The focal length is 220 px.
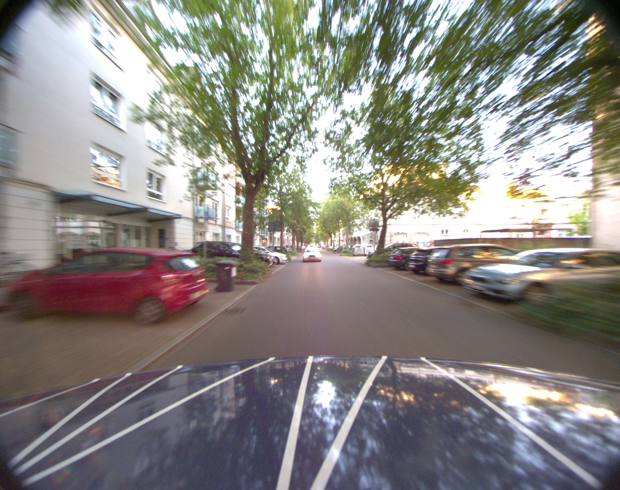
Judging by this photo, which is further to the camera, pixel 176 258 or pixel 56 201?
pixel 56 201

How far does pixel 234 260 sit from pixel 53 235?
618 cm

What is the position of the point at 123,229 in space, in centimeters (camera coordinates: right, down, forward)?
(-1204, -116, 1398)

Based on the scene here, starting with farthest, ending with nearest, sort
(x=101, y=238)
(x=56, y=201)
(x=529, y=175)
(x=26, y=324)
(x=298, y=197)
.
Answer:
1. (x=298, y=197)
2. (x=101, y=238)
3. (x=529, y=175)
4. (x=56, y=201)
5. (x=26, y=324)

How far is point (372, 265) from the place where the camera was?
15922 mm

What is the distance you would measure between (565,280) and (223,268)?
9319mm

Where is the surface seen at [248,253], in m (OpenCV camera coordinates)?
(-2.86, 0.28, 10.00)

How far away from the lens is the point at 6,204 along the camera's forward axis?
6336 millimetres

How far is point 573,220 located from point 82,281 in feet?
152

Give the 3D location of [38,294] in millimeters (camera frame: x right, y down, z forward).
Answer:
(-5161, 892, 4120)

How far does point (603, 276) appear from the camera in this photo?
5.31 m

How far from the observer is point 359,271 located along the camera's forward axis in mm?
13895

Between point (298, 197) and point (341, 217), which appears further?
point (341, 217)

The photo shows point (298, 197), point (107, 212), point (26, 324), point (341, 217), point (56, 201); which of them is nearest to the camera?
point (26, 324)

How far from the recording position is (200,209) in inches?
645

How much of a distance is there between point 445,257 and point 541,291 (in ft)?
10.3

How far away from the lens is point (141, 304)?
416cm

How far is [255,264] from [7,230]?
7248 millimetres

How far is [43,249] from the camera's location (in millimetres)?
7210

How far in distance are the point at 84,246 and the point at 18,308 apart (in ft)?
24.6

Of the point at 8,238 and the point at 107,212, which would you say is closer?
the point at 8,238

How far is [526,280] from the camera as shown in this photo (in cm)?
540

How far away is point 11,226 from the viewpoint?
21.1 ft
